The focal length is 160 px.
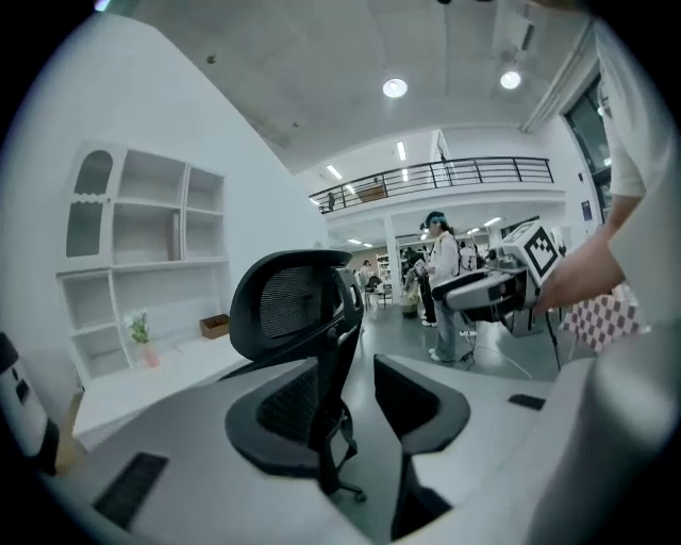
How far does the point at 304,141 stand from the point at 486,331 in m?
7.172

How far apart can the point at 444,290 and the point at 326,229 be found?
2.769 meters

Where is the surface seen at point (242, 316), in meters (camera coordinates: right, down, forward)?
(-0.150, 0.066, 0.213)

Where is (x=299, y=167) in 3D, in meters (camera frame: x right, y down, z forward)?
(-1.740, -4.259, 5.711)

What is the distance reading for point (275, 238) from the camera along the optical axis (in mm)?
1505

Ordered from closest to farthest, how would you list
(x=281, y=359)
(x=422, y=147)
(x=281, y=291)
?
(x=281, y=359) → (x=281, y=291) → (x=422, y=147)

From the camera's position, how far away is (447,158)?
3679mm

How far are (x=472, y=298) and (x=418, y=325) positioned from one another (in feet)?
8.997

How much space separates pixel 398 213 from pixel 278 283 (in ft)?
14.278

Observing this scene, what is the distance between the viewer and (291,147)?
498.9cm

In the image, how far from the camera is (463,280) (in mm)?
250

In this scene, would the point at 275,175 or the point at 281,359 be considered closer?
the point at 281,359

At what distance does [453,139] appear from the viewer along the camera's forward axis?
3.339 meters

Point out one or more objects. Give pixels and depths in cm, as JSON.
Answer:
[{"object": "chair", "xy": [302, 315], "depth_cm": 28.5}]

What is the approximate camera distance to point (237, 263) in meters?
1.050

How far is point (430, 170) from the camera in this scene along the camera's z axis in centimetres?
366.6

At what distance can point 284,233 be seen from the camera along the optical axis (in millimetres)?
1680

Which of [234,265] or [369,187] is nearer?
[234,265]
